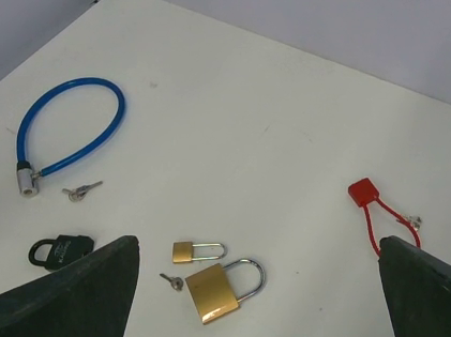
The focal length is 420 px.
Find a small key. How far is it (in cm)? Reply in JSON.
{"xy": [177, 284], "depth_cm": 56.1}
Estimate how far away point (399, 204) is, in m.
0.597
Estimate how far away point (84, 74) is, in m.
0.791
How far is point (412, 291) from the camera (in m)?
0.117
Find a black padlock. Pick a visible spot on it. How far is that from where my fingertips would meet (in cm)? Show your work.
Where the fingertips would meet: at (258, 245), depth ≈ 14.9 cm
Black padlock: at (68, 249), depth ≈ 56.9 cm
Ahead = object depth - fingertip depth = 56.9 - 14.9 = 42.0 cm
Right of the fingertips ≈ -26.2 cm
Down from the fingertips ≈ 5.9 cm
Total distance = sqrt(ahead^2 + right^2 + down^2) = sqrt(42.0^2 + (-26.2)^2 + 5.9^2) = 49.9 cm
